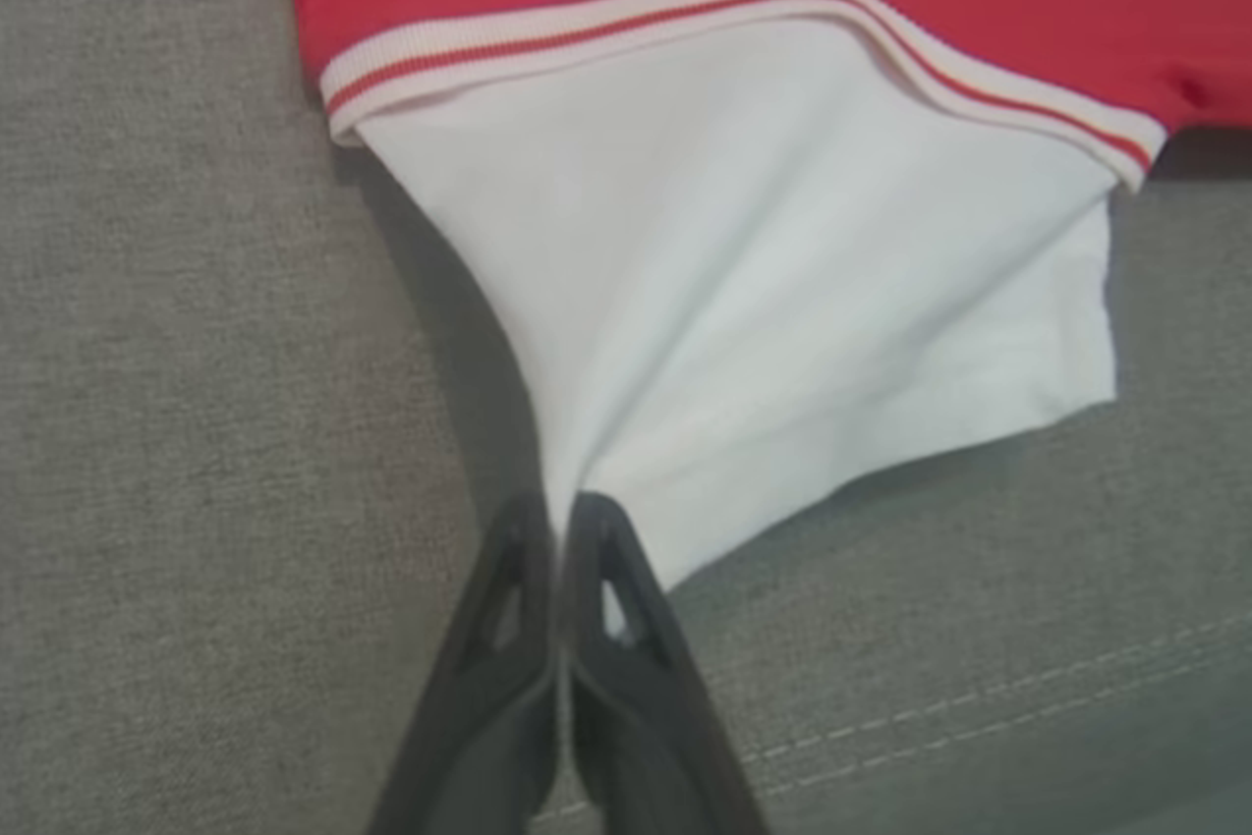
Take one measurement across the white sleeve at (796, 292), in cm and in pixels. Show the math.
Actual span ~ 8.3 cm
Opposite edges: (685, 33), (874, 472)
Span in pixels = sqrt((874 - 685)**2 + (472 - 33)**2) = 478 px
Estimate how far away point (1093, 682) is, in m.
0.18
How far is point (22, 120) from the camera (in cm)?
16.8
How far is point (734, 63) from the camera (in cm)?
16.9
